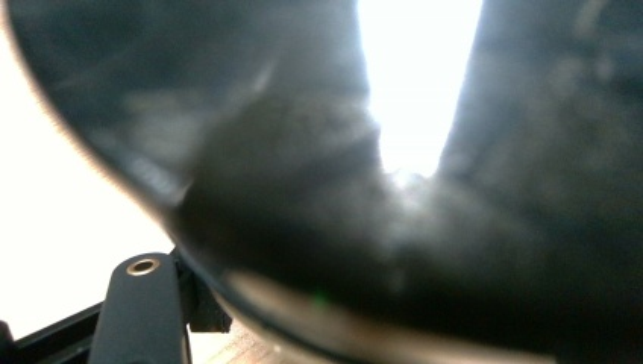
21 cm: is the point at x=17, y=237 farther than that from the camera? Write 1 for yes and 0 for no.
0

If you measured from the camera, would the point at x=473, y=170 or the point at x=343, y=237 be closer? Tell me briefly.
The point at x=343, y=237, it seems.

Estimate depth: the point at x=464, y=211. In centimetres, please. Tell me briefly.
It's roughly 15.0 cm from the lens.

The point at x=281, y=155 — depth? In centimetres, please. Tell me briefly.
Maybe 17.3 cm.

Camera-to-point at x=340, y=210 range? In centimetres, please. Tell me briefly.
It's roughly 15.5 cm from the lens.

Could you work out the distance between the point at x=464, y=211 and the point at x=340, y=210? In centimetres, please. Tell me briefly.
Approximately 5.7 cm.

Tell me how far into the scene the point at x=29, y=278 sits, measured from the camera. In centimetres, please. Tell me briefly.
That's 13.5 cm.

